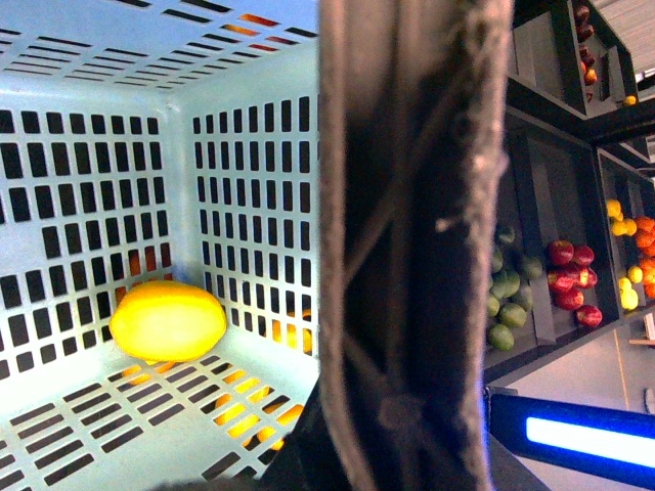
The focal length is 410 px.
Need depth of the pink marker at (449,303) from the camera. The camera can't see the pink marker from here.
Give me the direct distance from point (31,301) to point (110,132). ~0.124 meters
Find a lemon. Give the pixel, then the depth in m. (170,319), 0.279 meters
